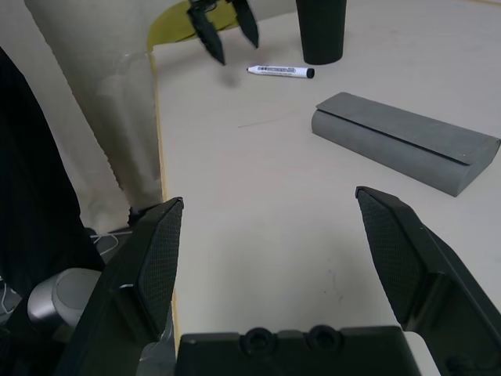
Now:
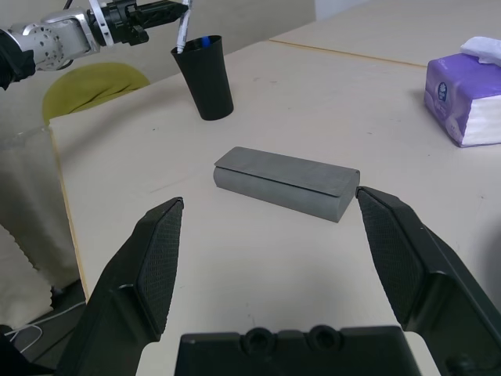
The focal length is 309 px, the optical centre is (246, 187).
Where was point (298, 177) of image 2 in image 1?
[417, 135]
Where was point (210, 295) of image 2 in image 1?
[289, 241]
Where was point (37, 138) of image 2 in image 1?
[139, 67]
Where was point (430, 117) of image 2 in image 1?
out of view
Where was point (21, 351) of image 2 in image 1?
[101, 253]
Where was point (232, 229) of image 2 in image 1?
[324, 179]
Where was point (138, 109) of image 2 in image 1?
[239, 45]
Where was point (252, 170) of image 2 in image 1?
[360, 119]
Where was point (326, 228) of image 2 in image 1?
[438, 200]
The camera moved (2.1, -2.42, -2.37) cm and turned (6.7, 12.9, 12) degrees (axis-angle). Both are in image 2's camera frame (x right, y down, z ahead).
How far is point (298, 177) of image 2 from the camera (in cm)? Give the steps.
Same point in image 1: (417, 135)
Lens distortion: small
Corrected for the turn = (417, 135) rotated by (-6.7, -12.9, -12) degrees = (324, 150)
Parallax in y = 150 - 177 = -27 px
Pixels from centre = 150 - 187 = -37 px
Depth = (focal length * move down - pixels from centre * move ahead) / parallax = (309 * (-2.42) - (-37) * (-2.37)) / (-27) = (-747.78 - 87.69) / (-27) = -835.47 / (-27) = 30.9 cm
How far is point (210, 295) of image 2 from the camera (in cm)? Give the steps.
Same point in image 1: (289, 241)
Lens distortion: small
Corrected for the turn = (289, 241) rotated by (-6.7, -12.9, -12) degrees = (234, 275)
Parallax in x = 234 - 210 = 24 px
Pixels from centre = 234 - 246 = -12 px
Depth = (focal length * move right - pixels from centre * move ahead) / parallax = (309 * 2.1 - (-12) * (-2.37)) / 24 = (648.9 - 28.44) / 24 = 620.46 / 24 = 25.9 cm
